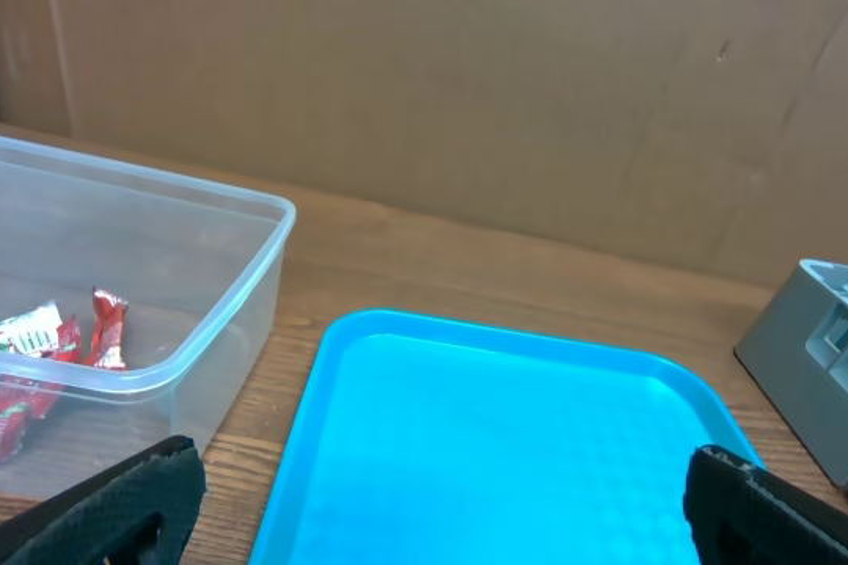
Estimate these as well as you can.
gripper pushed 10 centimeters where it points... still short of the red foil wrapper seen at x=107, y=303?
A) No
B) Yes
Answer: B) Yes
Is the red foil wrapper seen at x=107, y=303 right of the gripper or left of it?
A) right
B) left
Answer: B) left
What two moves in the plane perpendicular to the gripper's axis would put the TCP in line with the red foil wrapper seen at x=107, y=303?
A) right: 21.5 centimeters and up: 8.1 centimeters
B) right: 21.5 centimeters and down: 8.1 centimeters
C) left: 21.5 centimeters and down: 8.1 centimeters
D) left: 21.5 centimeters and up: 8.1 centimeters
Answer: C) left: 21.5 centimeters and down: 8.1 centimeters
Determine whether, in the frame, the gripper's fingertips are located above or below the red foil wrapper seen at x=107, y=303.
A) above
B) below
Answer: B) below
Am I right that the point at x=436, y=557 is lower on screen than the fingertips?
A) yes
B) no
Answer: A) yes
